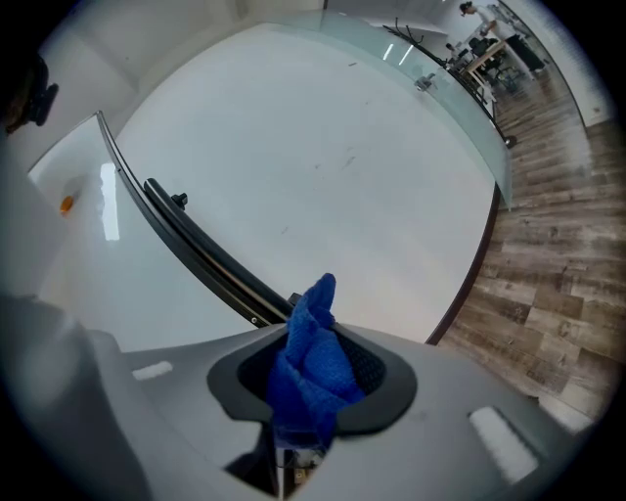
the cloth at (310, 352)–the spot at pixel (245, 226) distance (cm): 51.6
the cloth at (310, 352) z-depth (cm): 8.0
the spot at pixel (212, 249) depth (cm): 14.0
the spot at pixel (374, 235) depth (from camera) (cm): 55.6
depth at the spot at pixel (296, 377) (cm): 6.7
